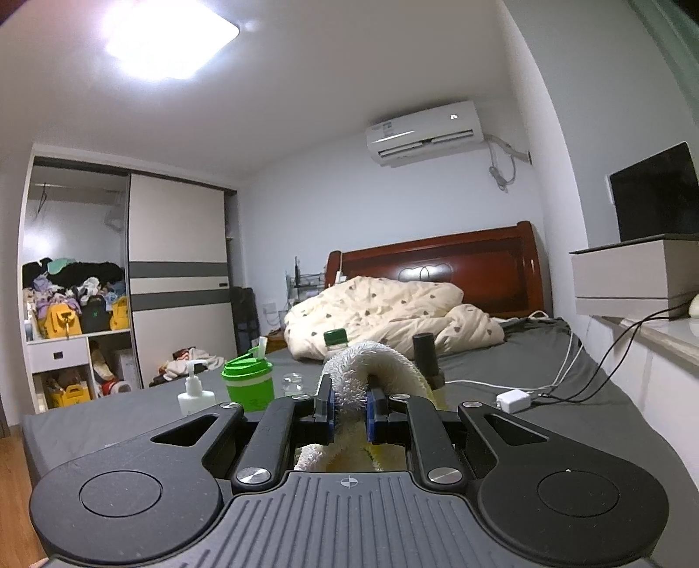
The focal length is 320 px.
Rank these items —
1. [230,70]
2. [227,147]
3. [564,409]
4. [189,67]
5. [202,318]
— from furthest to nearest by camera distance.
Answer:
1. [202,318]
2. [227,147]
3. [230,70]
4. [189,67]
5. [564,409]

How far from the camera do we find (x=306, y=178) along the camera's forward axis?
258.4cm

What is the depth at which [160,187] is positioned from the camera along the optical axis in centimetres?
222.2

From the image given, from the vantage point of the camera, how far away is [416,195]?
7.099 ft

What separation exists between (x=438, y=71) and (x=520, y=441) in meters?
2.122

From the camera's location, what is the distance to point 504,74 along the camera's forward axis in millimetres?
1476

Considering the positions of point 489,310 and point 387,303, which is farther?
point 489,310

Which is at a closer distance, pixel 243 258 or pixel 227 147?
pixel 227 147

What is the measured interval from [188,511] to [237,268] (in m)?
3.106

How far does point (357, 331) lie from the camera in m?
1.251

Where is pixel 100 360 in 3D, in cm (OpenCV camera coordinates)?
(-182.8, 42.5, 187.0)

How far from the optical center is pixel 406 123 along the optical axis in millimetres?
1972

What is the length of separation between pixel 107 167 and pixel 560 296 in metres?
3.055

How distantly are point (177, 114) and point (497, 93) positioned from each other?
213.1 cm

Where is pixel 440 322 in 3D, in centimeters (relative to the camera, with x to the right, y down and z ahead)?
(33.7, 7.5, 118.2)

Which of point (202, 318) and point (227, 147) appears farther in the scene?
point (202, 318)

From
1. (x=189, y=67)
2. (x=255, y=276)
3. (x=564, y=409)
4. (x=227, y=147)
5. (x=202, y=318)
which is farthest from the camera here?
(x=255, y=276)

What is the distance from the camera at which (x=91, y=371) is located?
1727mm

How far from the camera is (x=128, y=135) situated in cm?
166.4

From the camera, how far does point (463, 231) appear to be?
2.028 metres

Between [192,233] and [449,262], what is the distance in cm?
205.8

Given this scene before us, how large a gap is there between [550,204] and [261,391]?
1.533 meters

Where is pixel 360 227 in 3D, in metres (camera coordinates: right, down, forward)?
(0.085, -0.551, 2.379)
